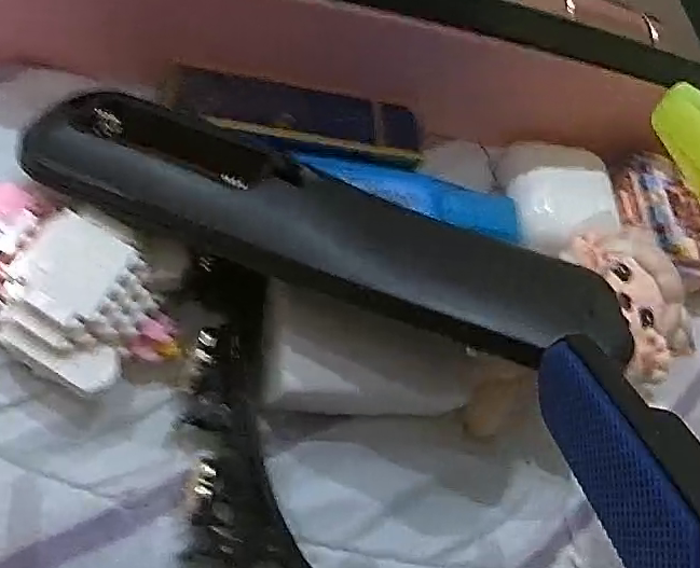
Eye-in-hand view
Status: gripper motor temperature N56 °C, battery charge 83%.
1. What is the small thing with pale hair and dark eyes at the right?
It is a small doll or figurine.
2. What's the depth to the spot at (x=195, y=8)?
I'd say 15.6 cm.
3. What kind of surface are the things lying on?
They are on a pale cloth with purple stripes.
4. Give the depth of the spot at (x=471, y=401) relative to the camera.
17.0 cm.
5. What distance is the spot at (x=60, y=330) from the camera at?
The depth is 12.7 cm.
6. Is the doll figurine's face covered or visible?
Visible
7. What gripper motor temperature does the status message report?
N56 °C
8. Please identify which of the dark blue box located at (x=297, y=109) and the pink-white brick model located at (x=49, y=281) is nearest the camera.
The pink-white brick model, I think.
